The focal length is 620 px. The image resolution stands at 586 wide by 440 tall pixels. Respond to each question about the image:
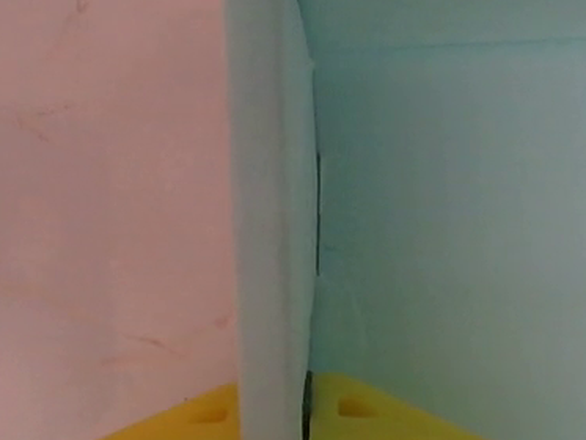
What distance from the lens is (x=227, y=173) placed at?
0.106 m

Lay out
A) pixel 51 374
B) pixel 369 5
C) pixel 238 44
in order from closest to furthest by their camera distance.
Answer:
pixel 238 44, pixel 369 5, pixel 51 374

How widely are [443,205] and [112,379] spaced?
6.7 cm

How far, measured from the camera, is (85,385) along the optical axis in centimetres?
11.6

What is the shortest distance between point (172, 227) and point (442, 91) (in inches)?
2.04

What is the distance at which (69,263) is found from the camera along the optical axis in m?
0.116

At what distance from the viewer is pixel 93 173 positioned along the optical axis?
4.49 inches

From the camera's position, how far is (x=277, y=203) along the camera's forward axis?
0.064 metres

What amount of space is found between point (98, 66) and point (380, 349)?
72mm

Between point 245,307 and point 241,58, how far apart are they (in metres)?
0.026

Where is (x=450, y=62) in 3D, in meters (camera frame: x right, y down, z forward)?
(0.025, -0.025, 0.097)

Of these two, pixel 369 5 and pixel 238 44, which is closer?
pixel 238 44

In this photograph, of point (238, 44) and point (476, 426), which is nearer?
point (238, 44)

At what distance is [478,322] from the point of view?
0.323ft

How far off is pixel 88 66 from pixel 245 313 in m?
0.071

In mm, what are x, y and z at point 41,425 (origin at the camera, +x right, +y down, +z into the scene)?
(-48, 39, 118)

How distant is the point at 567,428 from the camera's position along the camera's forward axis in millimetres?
96

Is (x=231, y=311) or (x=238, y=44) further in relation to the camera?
(x=231, y=311)

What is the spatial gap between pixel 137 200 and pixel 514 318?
0.219 ft

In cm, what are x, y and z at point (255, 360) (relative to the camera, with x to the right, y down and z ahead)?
(-0.4, 1.5, 6.7)

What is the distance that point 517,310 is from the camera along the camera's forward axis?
9.7cm

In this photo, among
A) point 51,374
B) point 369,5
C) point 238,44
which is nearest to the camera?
point 238,44

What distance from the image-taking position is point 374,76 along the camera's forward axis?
9.9cm
